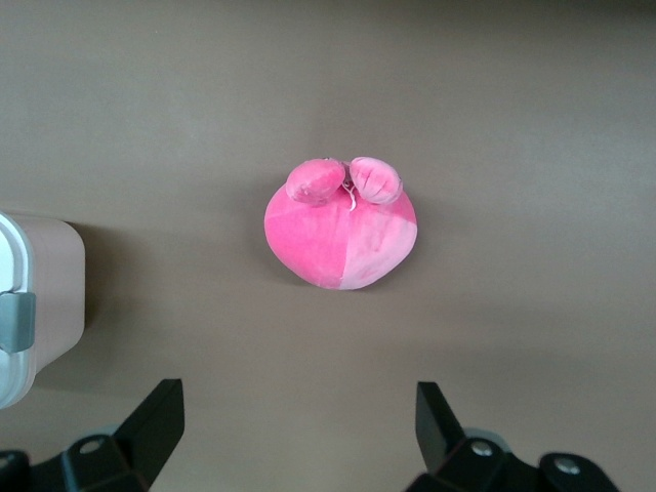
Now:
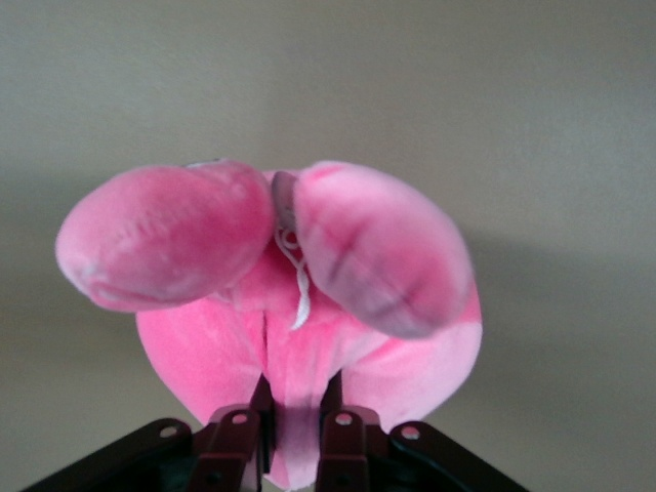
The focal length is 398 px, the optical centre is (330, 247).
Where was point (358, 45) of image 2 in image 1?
[353, 100]
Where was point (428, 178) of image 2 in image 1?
[392, 162]
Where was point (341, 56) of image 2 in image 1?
[346, 106]
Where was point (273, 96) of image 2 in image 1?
[313, 126]
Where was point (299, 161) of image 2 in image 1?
[327, 157]
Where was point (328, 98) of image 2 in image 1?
[340, 126]
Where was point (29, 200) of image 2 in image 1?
[191, 183]
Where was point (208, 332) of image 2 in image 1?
[302, 213]
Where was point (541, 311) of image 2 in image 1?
[456, 228]
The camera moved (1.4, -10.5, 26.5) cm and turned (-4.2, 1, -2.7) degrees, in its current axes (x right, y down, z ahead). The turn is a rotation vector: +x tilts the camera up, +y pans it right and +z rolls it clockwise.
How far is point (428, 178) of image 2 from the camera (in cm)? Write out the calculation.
In image 1: (392, 162)
Lens distortion: small
Corrected for the turn = (392, 162) rotated by (4.2, -1, 2.7) degrees = (391, 134)
Disparity in y = 134 - 178 = -44 px
Pixels from centre = 134 - 247 = -113 px
Depth = (focal length * move down - pixels from centre * move ahead) / disparity = (398 * (-10.5) - (-113) * 26.5) / (-44) = (-4179 - (-2994.5)) / (-44) = -1184.5 / (-44) = 26.9 cm
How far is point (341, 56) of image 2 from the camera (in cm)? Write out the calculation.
In image 1: (346, 106)
Lens distortion: small
Corrected for the turn = (346, 106) rotated by (4.2, -1, 2.7) degrees = (347, 73)
Disparity in y = 73 - 56 = 17 px
Pixels from centre = 73 - 247 = -174 px
Depth = (focal length * move down - pixels from centre * move ahead) / disparity = (398 * (-10.5) - (-174) * 26.5) / 17 = (-4179 - (-4611)) / 17 = 432 / 17 = 25.4 cm
